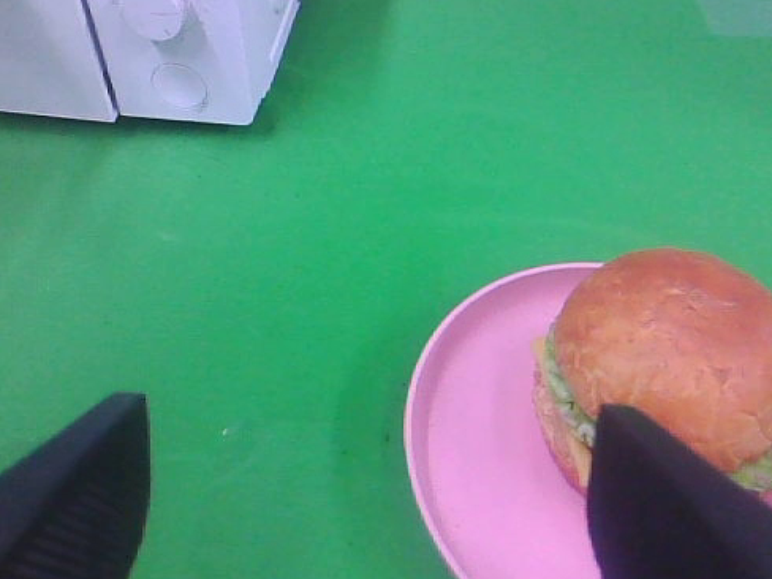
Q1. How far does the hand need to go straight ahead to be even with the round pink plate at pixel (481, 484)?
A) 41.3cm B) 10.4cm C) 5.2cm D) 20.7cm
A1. D

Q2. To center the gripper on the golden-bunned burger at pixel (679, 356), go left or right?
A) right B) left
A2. A

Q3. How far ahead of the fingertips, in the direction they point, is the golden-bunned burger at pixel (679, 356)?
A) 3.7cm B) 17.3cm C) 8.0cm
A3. B

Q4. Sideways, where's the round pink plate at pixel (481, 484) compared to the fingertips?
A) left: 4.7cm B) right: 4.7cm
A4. B

